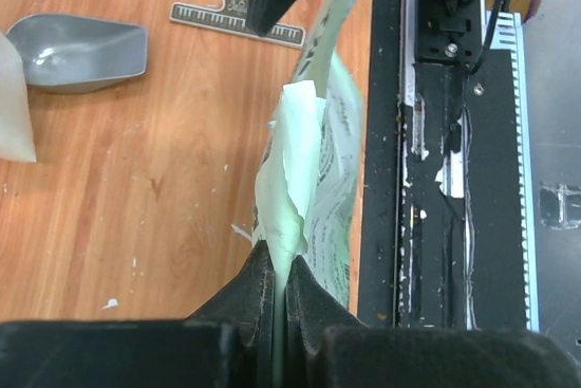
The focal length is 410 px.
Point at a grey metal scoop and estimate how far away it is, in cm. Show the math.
Pixel: (72, 53)
Edges: (77, 16), (77, 92)
Size in pixels = 92 - 16 = 76 px
Real size ~ 7.9 cm
Depth = focal length * real size / size in pixels = 410 * 7.9 / 76 = 42.6 cm
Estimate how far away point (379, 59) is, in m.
0.463
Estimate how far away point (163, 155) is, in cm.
41.4
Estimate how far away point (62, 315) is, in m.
0.375
